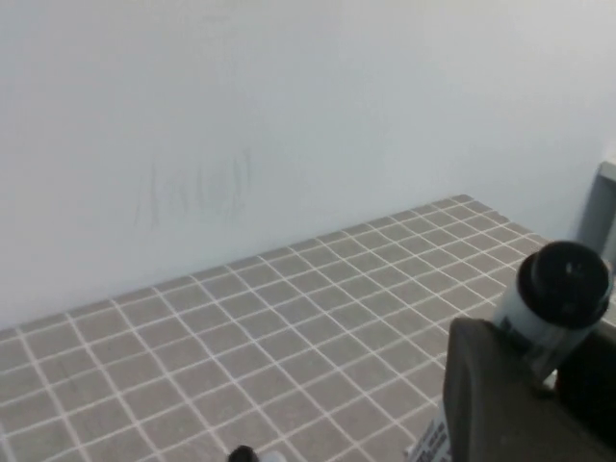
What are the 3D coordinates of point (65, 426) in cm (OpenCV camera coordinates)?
(-19.5, 15.4, 48.5)

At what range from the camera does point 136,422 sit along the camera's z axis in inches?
19.49

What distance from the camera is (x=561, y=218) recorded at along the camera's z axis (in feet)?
3.97

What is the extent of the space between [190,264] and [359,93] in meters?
0.30

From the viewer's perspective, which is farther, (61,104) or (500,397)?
(61,104)

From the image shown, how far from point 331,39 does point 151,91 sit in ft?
0.74

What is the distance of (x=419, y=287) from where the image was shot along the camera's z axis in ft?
2.34

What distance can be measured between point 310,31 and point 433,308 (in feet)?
1.13

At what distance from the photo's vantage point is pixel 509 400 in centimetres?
8.0

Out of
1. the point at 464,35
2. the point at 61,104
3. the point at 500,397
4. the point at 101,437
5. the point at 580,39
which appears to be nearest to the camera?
the point at 500,397

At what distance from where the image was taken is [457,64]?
2.704 ft

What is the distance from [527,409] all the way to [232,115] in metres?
0.59

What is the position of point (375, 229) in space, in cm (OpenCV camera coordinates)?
(10.5, -1.5, 83.6)

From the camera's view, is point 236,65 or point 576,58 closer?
point 236,65

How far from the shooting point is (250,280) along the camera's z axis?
69.4 centimetres

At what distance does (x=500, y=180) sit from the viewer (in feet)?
3.33

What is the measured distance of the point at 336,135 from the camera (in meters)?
0.74

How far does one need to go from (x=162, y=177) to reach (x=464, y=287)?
1.263 feet

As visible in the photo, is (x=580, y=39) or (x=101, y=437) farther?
(x=580, y=39)

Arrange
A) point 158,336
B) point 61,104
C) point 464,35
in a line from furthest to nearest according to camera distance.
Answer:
1. point 464,35
2. point 158,336
3. point 61,104

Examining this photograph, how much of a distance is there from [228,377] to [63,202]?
0.23 meters

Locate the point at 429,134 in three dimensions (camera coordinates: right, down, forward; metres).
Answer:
(0.185, -0.154, 0.853)

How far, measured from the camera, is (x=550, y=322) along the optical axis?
10.8 centimetres
